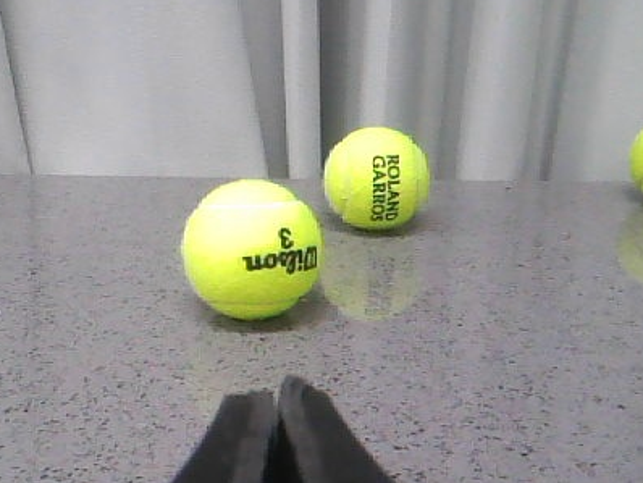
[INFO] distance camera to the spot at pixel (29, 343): 14 in
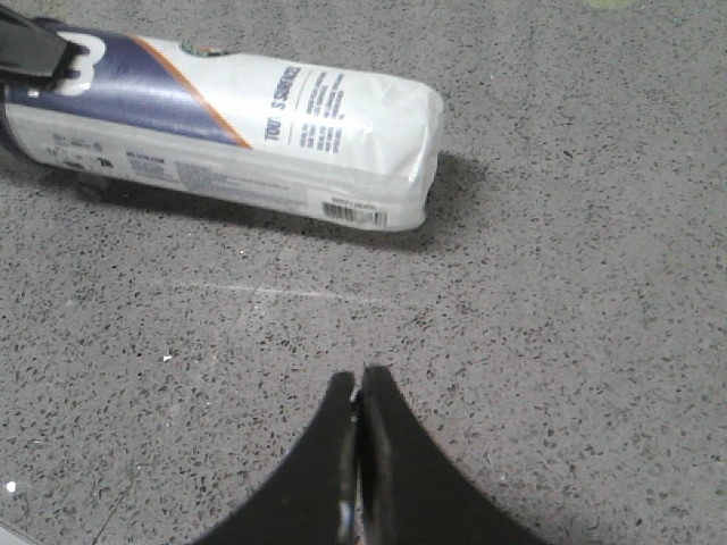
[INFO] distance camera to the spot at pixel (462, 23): 16 in
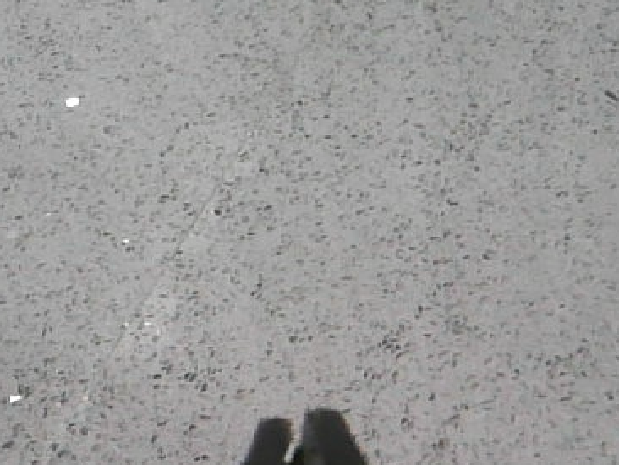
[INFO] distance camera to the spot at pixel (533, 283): 11 in
